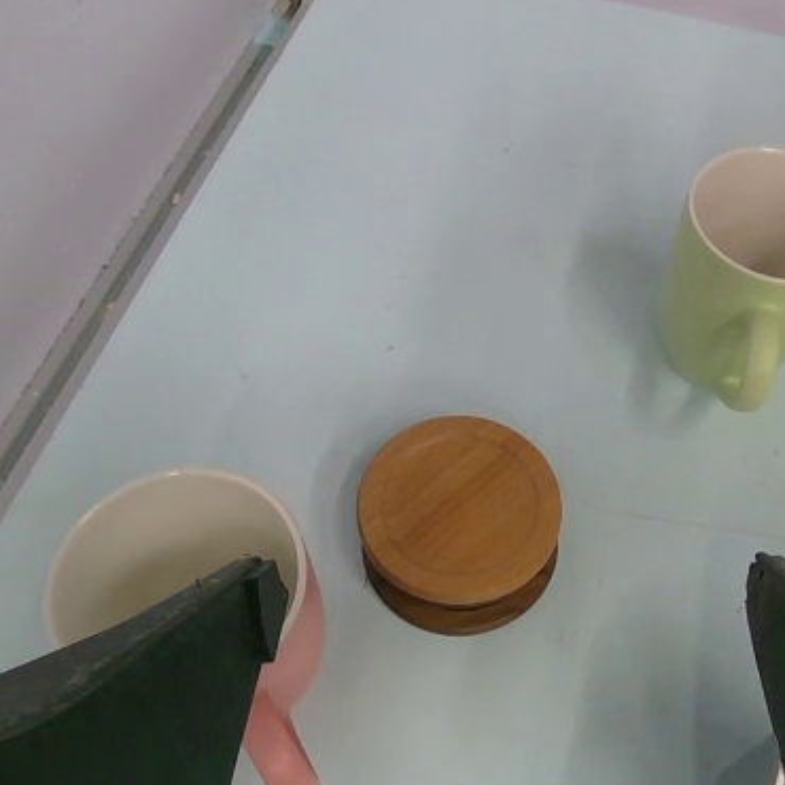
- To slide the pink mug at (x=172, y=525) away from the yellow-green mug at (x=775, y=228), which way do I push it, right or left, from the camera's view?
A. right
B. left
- B.
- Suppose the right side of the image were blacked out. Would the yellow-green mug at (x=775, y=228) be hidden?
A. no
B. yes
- B.
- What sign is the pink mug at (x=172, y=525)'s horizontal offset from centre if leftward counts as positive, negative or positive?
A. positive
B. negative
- A.
